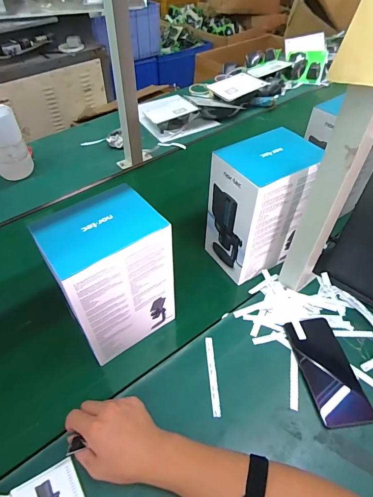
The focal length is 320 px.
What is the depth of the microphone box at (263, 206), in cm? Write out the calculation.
Edge pixels: (283, 127), (229, 277)
Real size ≈ 28.6 cm
Size in the image = √((283 − 229)² + (277 − 127)²) = 159 px
Distance = focal length × real size / size in the image = 320 × 28.6 / 159 = 57.6 cm
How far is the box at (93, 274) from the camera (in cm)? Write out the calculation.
Edge pixels: (84, 200), (154, 331)
Real size ≈ 22.5 cm
Size in the image = √((154 − 84)² + (331 − 200)²) = 149 px
Distance = focal length × real size / size in the image = 320 × 22.5 / 149 = 48.3 cm
